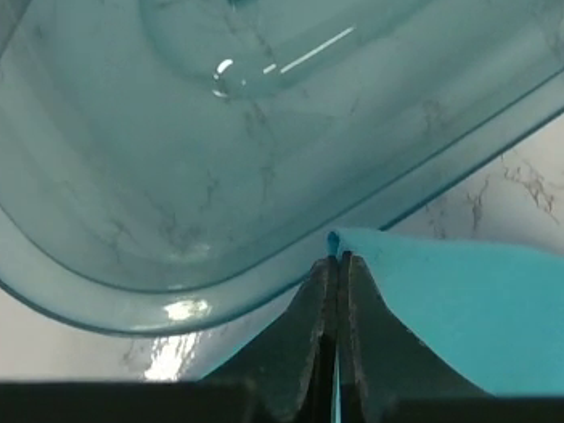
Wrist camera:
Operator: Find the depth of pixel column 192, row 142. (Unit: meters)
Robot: 0.298
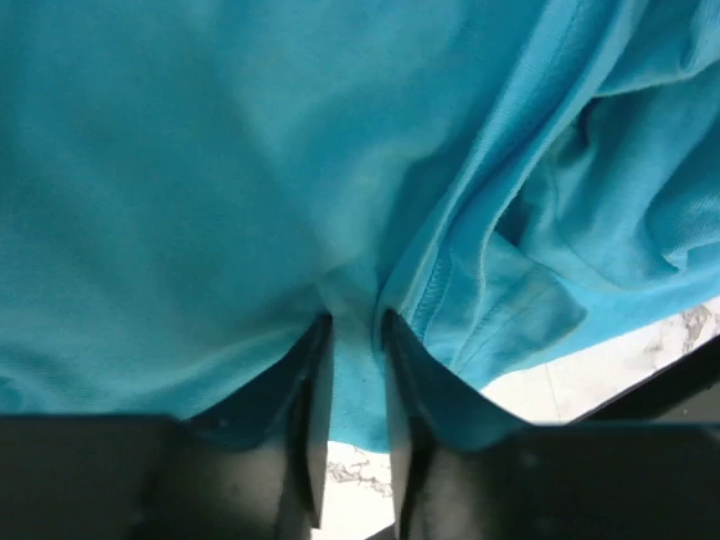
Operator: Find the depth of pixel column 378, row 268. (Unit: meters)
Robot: 0.136
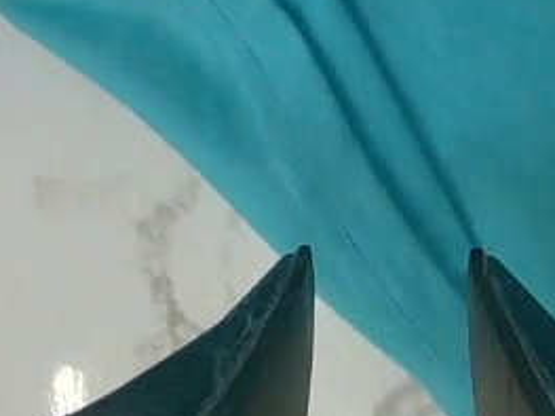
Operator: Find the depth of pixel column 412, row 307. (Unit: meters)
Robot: 0.192
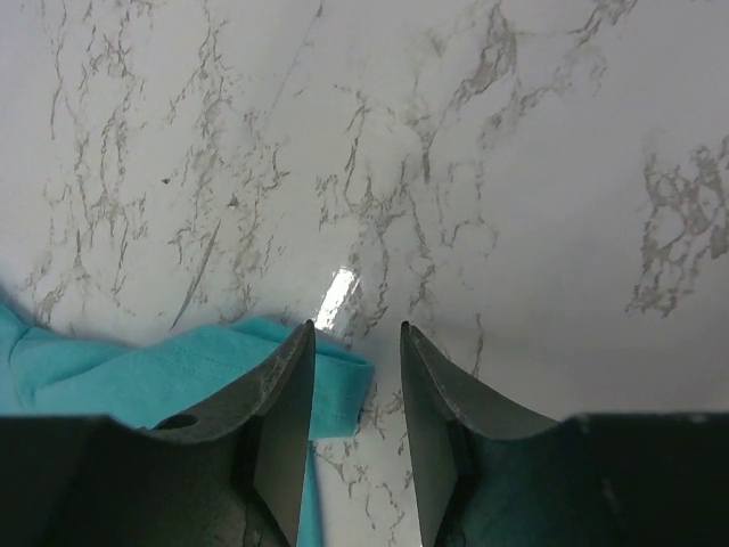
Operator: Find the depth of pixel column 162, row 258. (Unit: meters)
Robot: 0.196
